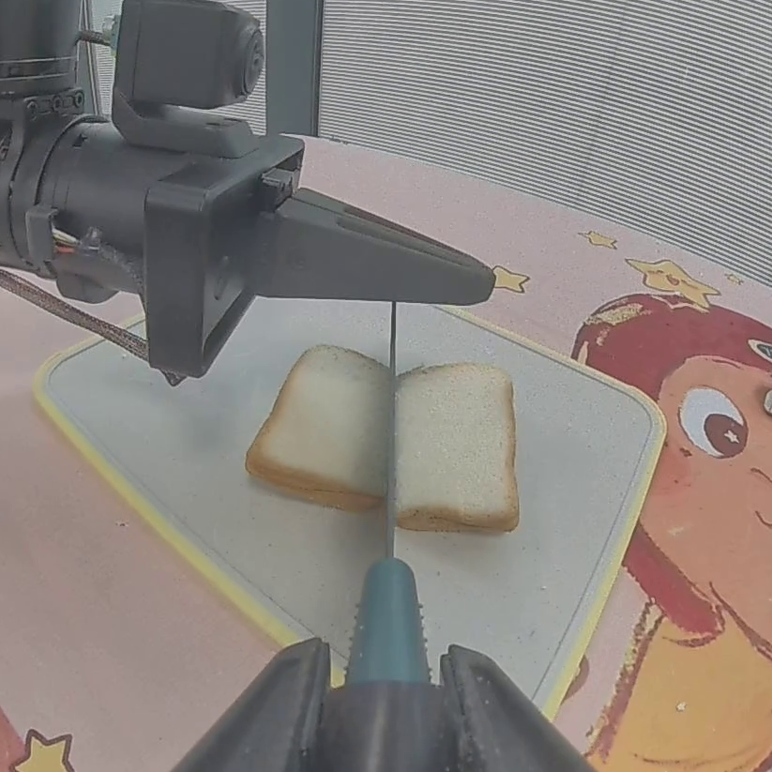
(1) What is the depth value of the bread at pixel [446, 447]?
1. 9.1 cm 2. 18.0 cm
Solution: 2
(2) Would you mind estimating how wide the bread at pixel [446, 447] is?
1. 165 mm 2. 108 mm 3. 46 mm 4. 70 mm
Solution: 3
